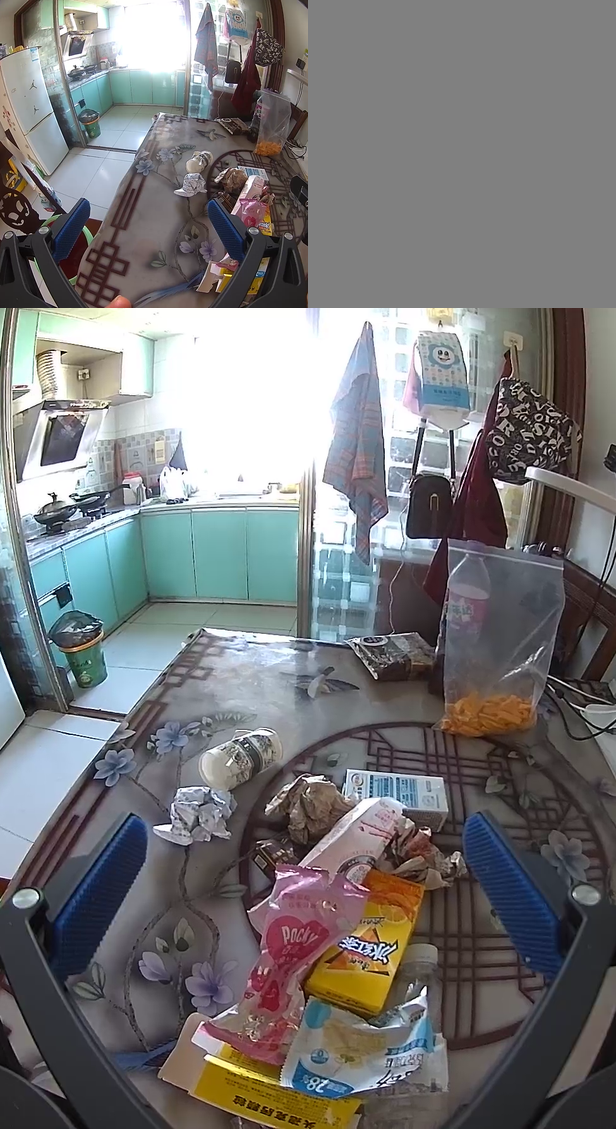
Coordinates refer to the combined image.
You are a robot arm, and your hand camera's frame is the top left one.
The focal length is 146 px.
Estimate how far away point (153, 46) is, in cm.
220.8
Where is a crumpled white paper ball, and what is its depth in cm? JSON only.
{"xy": [190, 185], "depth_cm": 34.2}
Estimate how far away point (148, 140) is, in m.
0.565
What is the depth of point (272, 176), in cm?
39.2
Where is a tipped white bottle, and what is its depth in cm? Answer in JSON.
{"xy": [198, 161], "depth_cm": 40.9}
